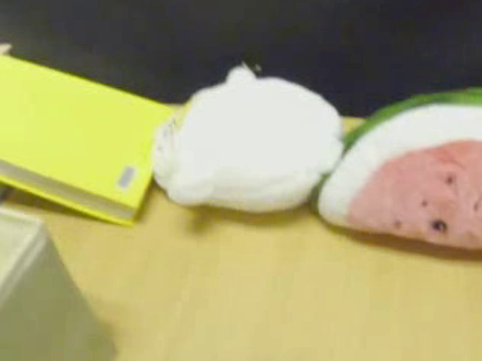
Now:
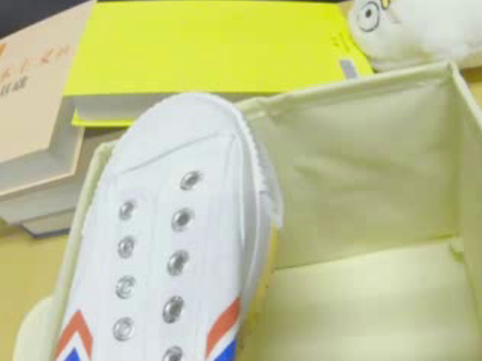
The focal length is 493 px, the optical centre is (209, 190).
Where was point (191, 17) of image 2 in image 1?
[43, 88]
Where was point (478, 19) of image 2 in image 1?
[233, 170]
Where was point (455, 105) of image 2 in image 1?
[35, 236]
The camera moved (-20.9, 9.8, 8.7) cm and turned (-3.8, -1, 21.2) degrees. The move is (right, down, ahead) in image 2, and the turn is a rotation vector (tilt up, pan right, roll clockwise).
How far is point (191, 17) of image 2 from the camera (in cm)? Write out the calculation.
Match in image 1: (43, 88)
Lens distortion: too large to triangulate
Estimated depth ≈ 44.9 cm
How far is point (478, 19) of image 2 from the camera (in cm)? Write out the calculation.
Match in image 1: (233, 170)
Lens distortion: too large to triangulate
Estimated depth ≈ 34.0 cm
